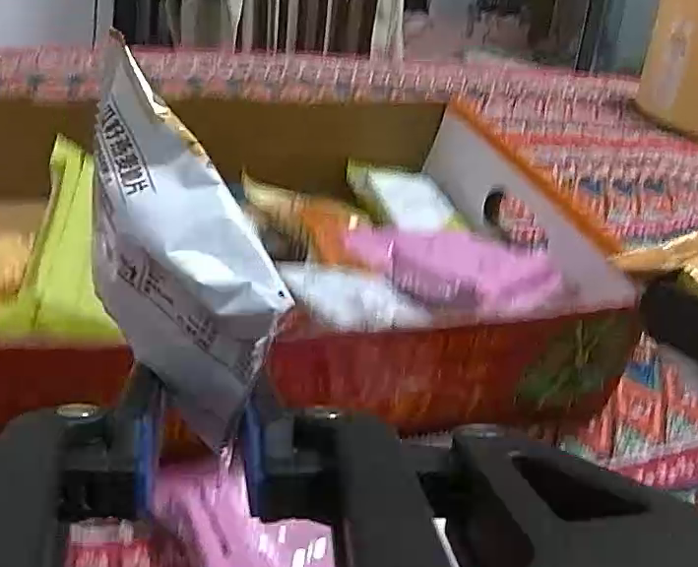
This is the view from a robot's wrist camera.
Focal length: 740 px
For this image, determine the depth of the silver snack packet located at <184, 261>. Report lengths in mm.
Depth: 104 mm.
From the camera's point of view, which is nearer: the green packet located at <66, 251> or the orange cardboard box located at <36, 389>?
Going with the orange cardboard box.
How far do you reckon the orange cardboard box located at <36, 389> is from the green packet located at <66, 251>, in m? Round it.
About 0.07 m apart.
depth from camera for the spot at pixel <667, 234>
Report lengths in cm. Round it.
I'd say 51 cm.
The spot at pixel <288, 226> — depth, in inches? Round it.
Looks like 15 in.
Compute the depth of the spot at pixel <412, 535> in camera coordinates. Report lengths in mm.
Close to 76 mm.
